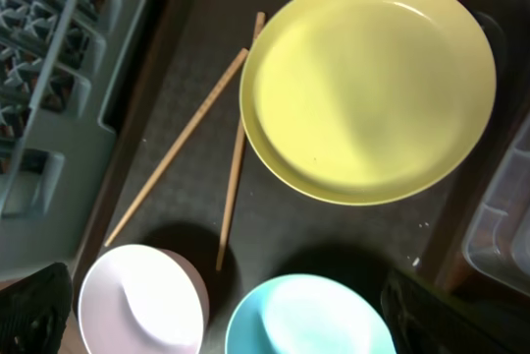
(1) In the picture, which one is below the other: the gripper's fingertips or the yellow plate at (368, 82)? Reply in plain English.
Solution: In the picture, the gripper's fingertips are below the yellow plate at (368, 82).
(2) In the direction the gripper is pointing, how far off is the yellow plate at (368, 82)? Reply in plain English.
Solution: To be level with the yellow plate at (368, 82), the gripper must still advance 0.201 m.
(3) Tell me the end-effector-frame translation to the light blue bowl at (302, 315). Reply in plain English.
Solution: In the end effector's own frame, reaching the light blue bowl at (302, 315) takes a move of 0.066 m to the right, 0.144 m down and 0.121 m forward.
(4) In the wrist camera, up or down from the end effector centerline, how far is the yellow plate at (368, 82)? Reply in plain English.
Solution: The up/down offset of the yellow plate at (368, 82) from the tool axis, in the gripper's own frame, is 0.032 m up.
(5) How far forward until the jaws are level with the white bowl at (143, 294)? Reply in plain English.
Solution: Counting only the direction the gripper points, the white bowl at (143, 294) is ahead of the jaw tips by 0.160 m.
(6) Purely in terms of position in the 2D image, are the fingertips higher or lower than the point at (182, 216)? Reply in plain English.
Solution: In the 2D image, the fingertips appear lower than the point at (182, 216).
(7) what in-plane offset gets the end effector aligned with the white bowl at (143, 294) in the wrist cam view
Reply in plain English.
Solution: Aiming the tool tip at the white bowl at (143, 294) without moving forward requires 0.078 m to the left and 0.161 m down.
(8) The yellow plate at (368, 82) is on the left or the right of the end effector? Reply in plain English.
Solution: The lateral correction needed for the yellow plate at (368, 82) is to the right.
